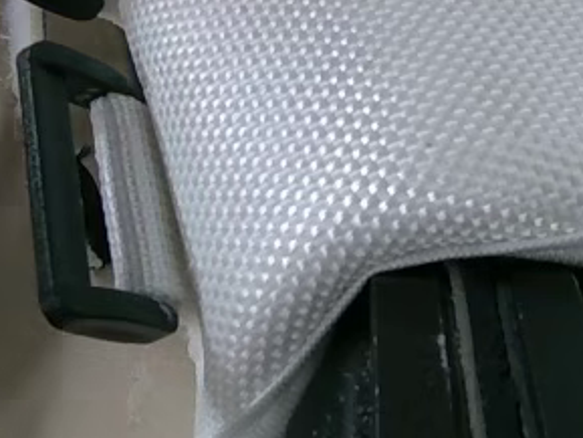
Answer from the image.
**Question:** Is the camera more than 10cm away from the spot at (452, 279)? (Y/N)
**Answer:** N

**Question:** Using depth, how far is the spot at (467, 174) from the spot at (565, 366)?
**Answer:** 1.9cm

**Question:** Which has the larger distance to the camera, the spot at (140, 41) or the spot at (467, 174)?
**Answer:** the spot at (140, 41)

**Question:** Depth reading at the spot at (565, 366)?
**Answer:** 5.9cm

**Question:** The spot at (358, 15) or the spot at (71, 398), which one's closer?
**Answer:** the spot at (358, 15)

**Question:** Distance between the spot at (59, 140) and the spot at (452, 279) please
**Answer:** 4.4cm

**Question:** How far does the spot at (59, 140) lie from the point of view of this shot?
**Answer:** 8.5cm

